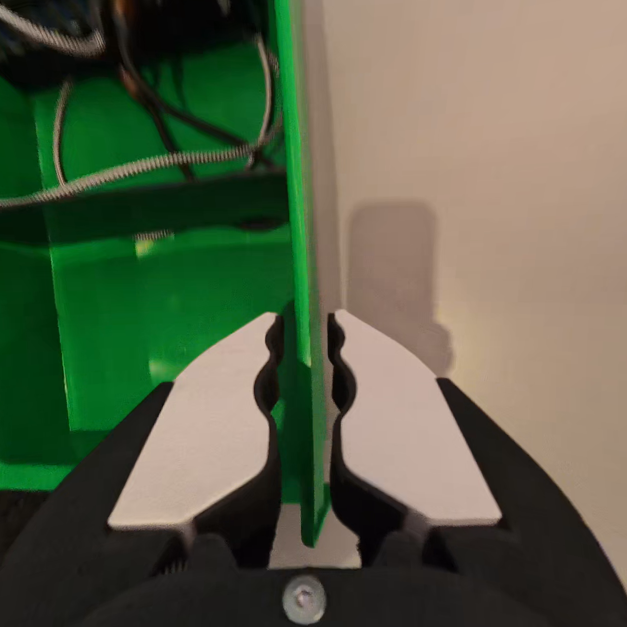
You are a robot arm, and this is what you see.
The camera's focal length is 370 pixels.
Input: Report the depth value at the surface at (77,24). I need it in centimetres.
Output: 20.7 centimeters.
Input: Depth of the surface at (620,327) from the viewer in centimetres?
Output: 19.5 centimeters.
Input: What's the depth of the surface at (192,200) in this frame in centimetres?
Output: 17.9 centimeters.
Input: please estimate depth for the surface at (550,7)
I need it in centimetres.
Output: 20.2 centimeters.
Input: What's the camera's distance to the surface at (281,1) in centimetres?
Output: 12.7 centimeters.
